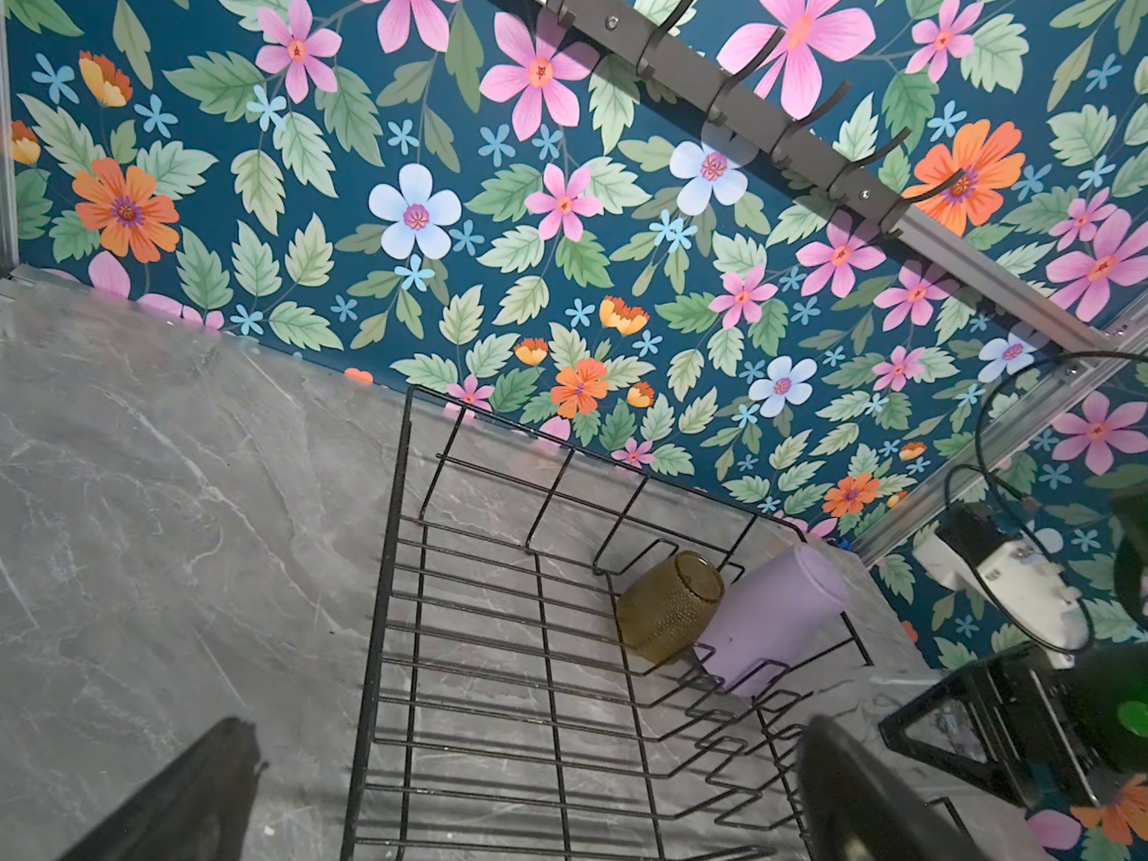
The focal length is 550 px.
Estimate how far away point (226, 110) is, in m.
0.478
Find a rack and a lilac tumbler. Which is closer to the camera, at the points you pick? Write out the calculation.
Rack: at (569, 780), depth ≈ 41.0 cm
Lilac tumbler: at (777, 605), depth ≈ 47.0 cm
Comparison: 41.0 < 47.0
Closer to the camera: rack
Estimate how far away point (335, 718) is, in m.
0.366
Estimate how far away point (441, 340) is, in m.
0.631
